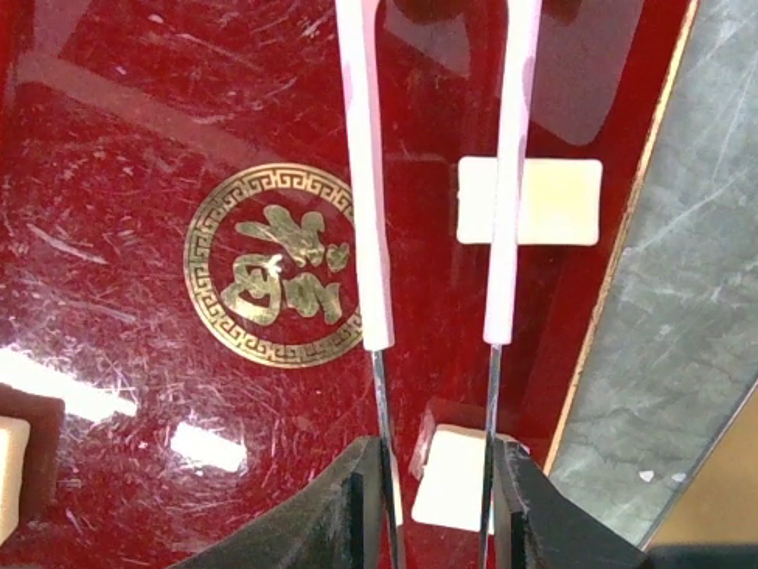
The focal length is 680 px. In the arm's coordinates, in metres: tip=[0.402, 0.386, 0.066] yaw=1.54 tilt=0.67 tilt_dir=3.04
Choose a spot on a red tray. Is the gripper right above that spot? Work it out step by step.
Red tray: at (131, 174)
Where the gripper would land: (437, 400)
Error right in the picture ~ -0.079 m
Error up in the picture ~ 0.063 m
Picture right, in the arm's axes = (cos(yaw), sin(yaw)) = (cos(1.54), sin(1.54)) = (0.031, 1.000)
Picture up, in the arm's axes = (-sin(yaw), cos(yaw)) = (-1.000, 0.031)
Move = error right * picture right + error up * picture up = -0.079 * (0.031, 1.000) + 0.063 * (-1.000, 0.031) = (-0.065, -0.077) m
Goal = tip + move = (0.402, 0.386) + (-0.065, -0.077) = (0.337, 0.309) m
Distance to move = sqrt((-0.065)**2 + (-0.077)**2) = 0.101 m
Lined up (within 0.02 m)? 0.101 >= 0.02, so no
